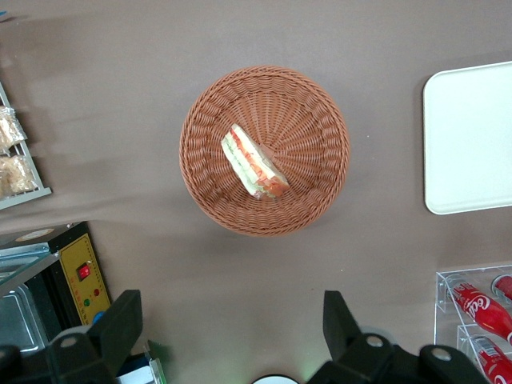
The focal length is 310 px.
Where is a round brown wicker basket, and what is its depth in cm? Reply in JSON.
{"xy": [199, 183], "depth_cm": 56.1}
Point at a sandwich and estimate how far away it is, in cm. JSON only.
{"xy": [254, 162], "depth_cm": 48.4}
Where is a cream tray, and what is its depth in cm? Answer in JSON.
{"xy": [467, 135], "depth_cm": 57.2}
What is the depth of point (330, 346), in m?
0.134
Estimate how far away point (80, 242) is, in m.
0.587
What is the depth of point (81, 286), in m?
0.568
